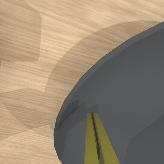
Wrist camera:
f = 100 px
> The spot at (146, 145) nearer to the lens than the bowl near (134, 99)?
No
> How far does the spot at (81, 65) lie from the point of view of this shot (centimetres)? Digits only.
10.6
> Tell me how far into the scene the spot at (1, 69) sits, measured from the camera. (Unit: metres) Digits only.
0.105
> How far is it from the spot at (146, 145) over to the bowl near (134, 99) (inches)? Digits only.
3.3
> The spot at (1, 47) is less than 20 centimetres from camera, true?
Yes
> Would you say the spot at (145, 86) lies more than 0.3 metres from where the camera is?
No
